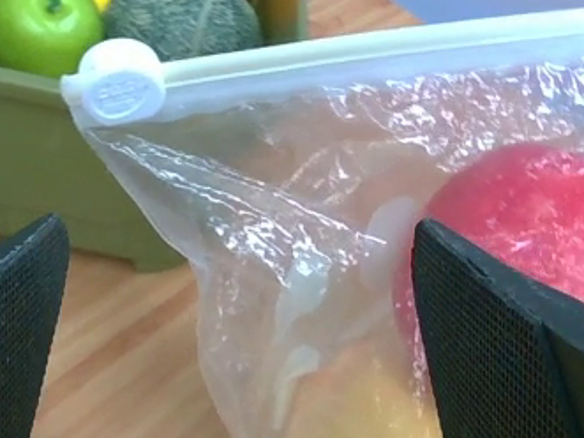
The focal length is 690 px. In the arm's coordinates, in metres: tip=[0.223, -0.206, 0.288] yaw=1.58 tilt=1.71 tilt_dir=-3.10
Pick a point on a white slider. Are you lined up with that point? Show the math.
White slider: at (117, 90)
Where the gripper would land if it went straight down: below the image
Gap right in the image ≈ -0.030 m
Gap up in the image ≈ 0.005 m
Image right, in the arm's axes = (cos(yaw), sin(yaw)) = (cos(1.58), sin(1.58)) = (-0.009, 1.000)
Image up, in the arm's axes = (-sin(yaw), cos(yaw)) = (-1.000, -0.009)
Move = gap right × image right + gap up × image up = -0.030 × (-0.009, 1.000) + 0.005 × (-1.000, -0.009) = (-0.005, -0.030) m
Goal = tip + move = (0.223, -0.206) + (-0.005, -0.030) = (0.218, -0.236) m
Distance to move = √((-0.005)² + (-0.030)²) = 0.030 m
Lined up (within 0.02 m)? 0.030 ≥ 0.02, so no
